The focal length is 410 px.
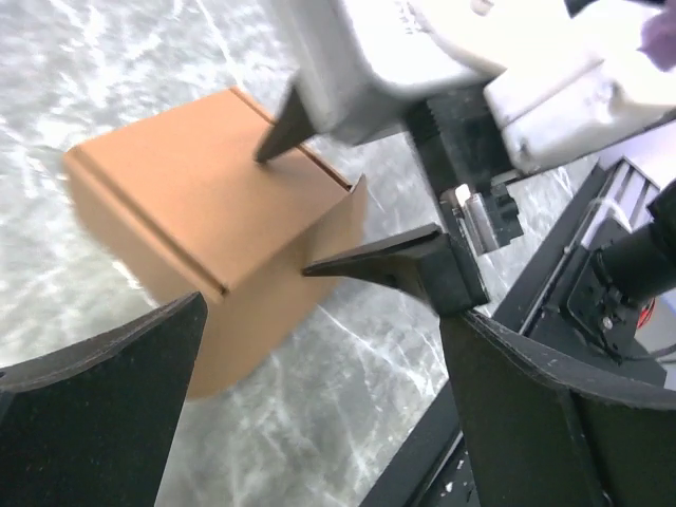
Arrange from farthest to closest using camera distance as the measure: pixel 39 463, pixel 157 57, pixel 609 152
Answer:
pixel 609 152
pixel 157 57
pixel 39 463

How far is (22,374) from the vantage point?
7.6 cm

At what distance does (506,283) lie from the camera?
35.8 cm

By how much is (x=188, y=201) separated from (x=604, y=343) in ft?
1.16

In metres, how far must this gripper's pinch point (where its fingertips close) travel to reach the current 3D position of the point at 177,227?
0.08

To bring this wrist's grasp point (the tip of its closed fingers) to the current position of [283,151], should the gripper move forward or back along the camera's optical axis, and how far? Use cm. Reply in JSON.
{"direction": "forward", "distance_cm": 6.4}

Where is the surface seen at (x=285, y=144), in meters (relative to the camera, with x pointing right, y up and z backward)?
(-0.025, 0.055, -0.204)

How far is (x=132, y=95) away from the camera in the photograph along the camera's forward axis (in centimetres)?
30.2

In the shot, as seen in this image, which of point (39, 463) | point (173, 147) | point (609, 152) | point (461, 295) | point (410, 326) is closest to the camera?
point (39, 463)

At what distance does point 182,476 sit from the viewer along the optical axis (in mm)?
193

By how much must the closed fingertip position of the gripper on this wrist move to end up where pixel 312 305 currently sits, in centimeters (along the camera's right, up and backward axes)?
(-1.0, -1.4, -11.2)

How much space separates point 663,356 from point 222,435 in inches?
16.11

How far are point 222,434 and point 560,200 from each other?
0.44 m

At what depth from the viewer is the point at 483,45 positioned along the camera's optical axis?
2.39 inches

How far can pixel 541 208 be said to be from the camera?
1.468 ft

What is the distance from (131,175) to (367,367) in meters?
0.17

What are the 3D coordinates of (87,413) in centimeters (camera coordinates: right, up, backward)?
(-5.0, -3.1, -8.2)

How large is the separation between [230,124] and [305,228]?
8.2 centimetres

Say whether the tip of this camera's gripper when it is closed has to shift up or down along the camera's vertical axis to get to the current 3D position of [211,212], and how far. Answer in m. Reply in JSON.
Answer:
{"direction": "up", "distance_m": 0.038}

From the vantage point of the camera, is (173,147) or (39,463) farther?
(173,147)

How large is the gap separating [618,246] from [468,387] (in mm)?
367

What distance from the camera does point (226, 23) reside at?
15.58 inches

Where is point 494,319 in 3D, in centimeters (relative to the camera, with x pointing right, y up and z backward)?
(12.7, -5.1, -33.1)

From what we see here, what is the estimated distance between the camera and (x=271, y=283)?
0.20 m

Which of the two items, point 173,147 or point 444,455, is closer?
point 173,147

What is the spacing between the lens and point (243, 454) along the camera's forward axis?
0.21 metres

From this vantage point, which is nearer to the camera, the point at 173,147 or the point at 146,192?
the point at 146,192
